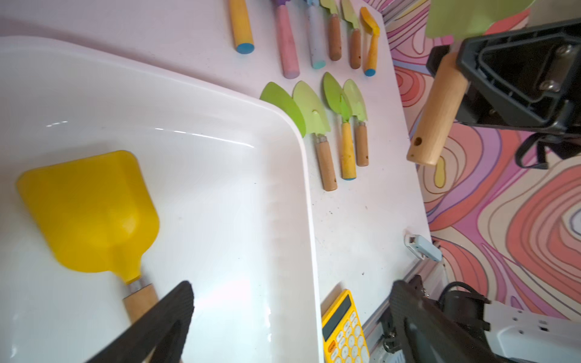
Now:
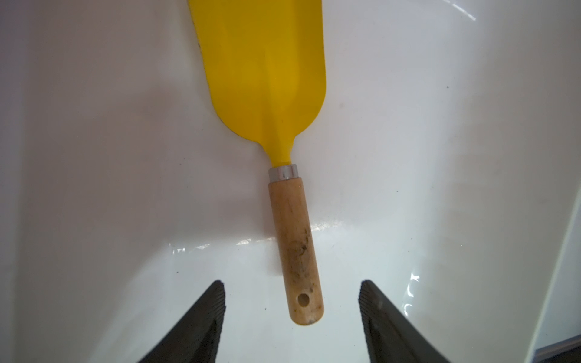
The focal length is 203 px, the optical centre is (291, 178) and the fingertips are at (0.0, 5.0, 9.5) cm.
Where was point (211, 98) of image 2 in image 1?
[56, 256]
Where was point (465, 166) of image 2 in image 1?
[276, 227]
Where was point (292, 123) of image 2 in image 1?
[138, 246]
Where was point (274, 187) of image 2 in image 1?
[127, 300]
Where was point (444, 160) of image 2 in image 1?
[265, 226]
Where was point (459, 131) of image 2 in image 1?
[269, 206]
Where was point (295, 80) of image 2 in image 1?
[135, 215]
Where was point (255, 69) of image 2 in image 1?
[98, 219]
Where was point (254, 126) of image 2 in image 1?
[103, 260]
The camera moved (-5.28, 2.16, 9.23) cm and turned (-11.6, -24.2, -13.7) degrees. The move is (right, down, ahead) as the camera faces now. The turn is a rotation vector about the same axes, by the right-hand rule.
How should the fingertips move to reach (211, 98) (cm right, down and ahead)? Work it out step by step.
In image 1: (56, 256)
Lens distortion: small, but non-square pixels can throw off triangulation
Depth by eye ≈ 11.5 cm
Right of the camera ≈ -4.5 cm
Down from the camera ≈ -4.3 cm
From the fingertips = (right, down, depth) − fingertips = (-4.5, -4.3, 11.5) − (0.0, 5.0, 9.5) = (-4.5, -9.3, 2.0) cm
Would the fingertips close on that exact spot? no
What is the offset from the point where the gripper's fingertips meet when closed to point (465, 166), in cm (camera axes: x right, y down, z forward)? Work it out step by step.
In image 1: (276, 227)
Lens distortion: small
Corrected for the turn = (276, 227) rotated by (11.6, 24.2, 13.7) degrees = (357, 192)
Shift in x = 357 − 465 = -108 px
Pixels from centre = 357 − 291 = 66 px
Depth = (focal length × move right − pixels from centre × move ahead) ÷ shift = (203 × (-5.28) − 66 × 9.23) ÷ (-108) = (-1071.84 − 609.18) ÷ (-108) = -1681.02 ÷ (-108) = 15.6 cm
Right of the camera = (x − centre x) × depth ÷ focal length = (465 − 291) × 15.6 ÷ 203 = 13.4 cm
Down from the camera = (y − centre y) × depth ÷ focal length = (166 − 178) × 15.6 ÷ 203 = -0.9 cm
From the fingertips = (right, down, depth) − fingertips = (13.4, -0.9, 15.6) − (0.0, 5.0, 9.5) = (13.4, -5.9, 6.1) cm
Would the fingertips close on that exact spot? no
